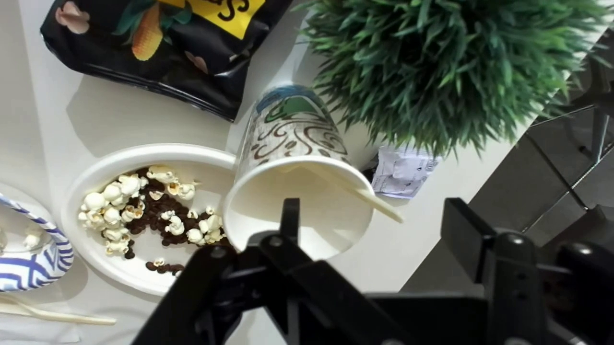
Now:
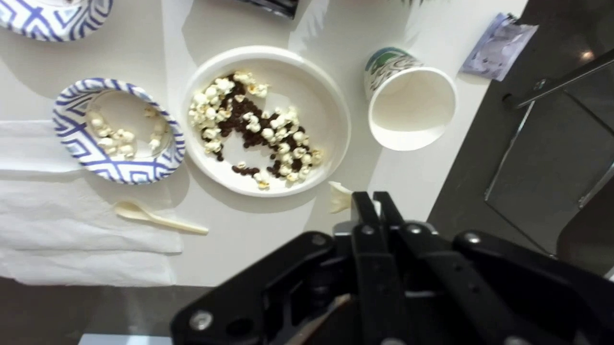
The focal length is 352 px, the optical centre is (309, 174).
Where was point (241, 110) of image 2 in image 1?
[157, 208]
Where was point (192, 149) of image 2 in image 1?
[88, 251]
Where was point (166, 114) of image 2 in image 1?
[40, 221]
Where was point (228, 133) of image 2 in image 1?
[140, 230]
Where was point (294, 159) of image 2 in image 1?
hidden
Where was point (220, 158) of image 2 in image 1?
[130, 255]
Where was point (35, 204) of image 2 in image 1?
out of view
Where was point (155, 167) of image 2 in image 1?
[32, 270]
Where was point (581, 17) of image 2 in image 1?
hidden
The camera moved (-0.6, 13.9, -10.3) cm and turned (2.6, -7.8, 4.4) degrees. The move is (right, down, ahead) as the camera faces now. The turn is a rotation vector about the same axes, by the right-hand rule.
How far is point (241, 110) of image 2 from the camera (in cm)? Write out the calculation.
In image 1: (157, 208)
Lens distortion: small
Without the rotation = (157, 208) rotated by (-2.6, 7.8, -4.4) degrees = (214, 232)
Parallax in y = 232 - 110 = 122 px
Pixels from centre = 232 - 174 = 58 px
Depth = (focal length × move down - pixels from centre × move ahead) / parallax = (352 × 13.9 - 58 × (-10.3)) / 122 = (4892.8 - (-597.4)) / 122 = 5490.2 / 122 = 45.0 cm
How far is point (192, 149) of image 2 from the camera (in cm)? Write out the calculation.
In image 1: (88, 251)
Lens distortion: small
Without the rotation = (88, 251) rotated by (-2.6, 7.8, -4.4) degrees = (154, 276)
Parallax in y = 276 - 149 = 127 px
Pixels from centre = 276 - 174 = 102 px
Depth = (focal length × move down - pixels from centre × move ahead) / parallax = (352 × 13.9 - 102 × (-10.3)) / 127 = (4892.8 - (-1050.6)) / 127 = 5943.4 / 127 = 46.8 cm
